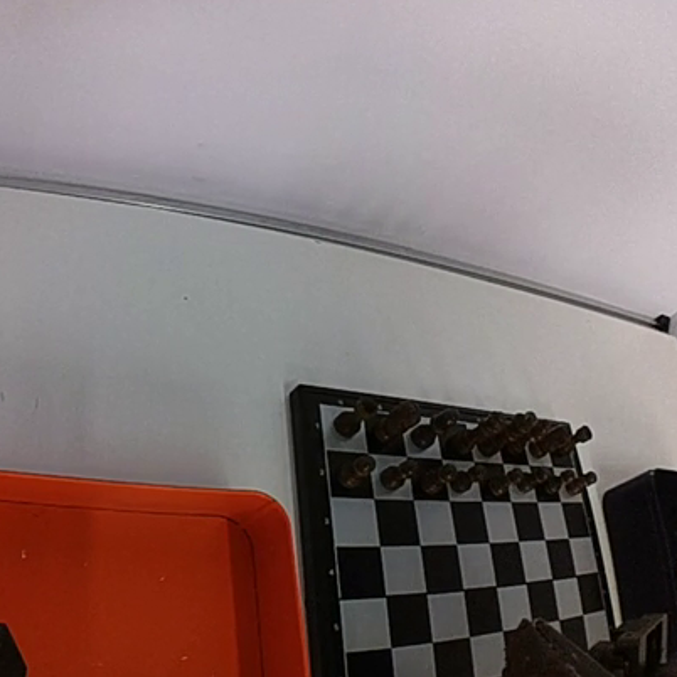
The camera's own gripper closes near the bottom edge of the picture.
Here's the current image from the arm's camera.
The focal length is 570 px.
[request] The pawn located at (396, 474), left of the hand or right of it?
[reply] right
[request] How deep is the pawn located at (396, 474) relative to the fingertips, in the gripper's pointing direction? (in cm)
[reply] 23.7 cm
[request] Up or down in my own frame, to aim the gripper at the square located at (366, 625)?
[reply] down
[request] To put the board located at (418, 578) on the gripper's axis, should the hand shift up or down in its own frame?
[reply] down
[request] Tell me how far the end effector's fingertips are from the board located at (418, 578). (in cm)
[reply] 27.9 cm
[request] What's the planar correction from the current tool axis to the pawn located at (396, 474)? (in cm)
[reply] 8.7 cm to the right and 12.7 cm down
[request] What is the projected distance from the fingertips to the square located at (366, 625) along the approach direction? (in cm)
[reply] 15.8 cm
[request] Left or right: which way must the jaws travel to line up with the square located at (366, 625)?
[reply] right
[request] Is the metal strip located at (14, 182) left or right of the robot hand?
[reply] left
